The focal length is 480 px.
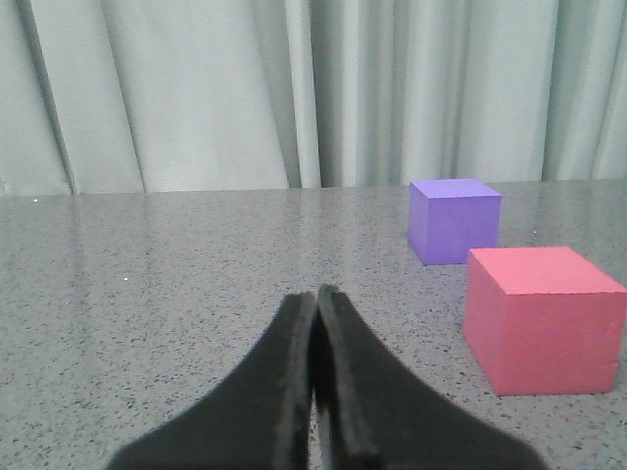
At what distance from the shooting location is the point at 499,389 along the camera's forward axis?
251 millimetres

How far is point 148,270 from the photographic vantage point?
414mm

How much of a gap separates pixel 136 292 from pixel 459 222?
0.265 metres

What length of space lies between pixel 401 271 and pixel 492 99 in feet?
1.189

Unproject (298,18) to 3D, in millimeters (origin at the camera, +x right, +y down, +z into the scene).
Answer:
(-20, -242, 600)

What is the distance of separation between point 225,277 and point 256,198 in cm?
23.8

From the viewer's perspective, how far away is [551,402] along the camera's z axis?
0.803 feet

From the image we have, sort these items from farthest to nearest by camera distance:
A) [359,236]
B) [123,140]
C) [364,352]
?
[123,140], [359,236], [364,352]

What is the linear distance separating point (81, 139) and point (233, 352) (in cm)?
46.0

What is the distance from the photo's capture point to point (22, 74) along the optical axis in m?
0.598

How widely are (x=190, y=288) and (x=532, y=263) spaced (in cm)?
24.7

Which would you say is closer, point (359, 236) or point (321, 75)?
point (359, 236)

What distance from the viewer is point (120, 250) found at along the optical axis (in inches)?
18.15

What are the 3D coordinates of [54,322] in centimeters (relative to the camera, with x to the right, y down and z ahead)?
(-18.0, 7.6, 33.5)

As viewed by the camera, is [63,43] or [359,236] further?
[63,43]

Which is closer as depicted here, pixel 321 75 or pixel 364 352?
pixel 364 352

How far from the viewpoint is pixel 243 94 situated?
62.6 centimetres

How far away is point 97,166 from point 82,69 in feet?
0.413

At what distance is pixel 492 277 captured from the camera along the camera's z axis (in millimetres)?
253

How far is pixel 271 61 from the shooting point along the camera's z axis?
24.93 inches

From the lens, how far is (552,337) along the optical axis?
0.241 metres

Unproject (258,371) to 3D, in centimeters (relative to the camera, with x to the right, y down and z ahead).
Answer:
(-0.9, 2.6, 7.9)

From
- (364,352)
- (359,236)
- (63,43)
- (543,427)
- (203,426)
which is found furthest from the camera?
(63,43)
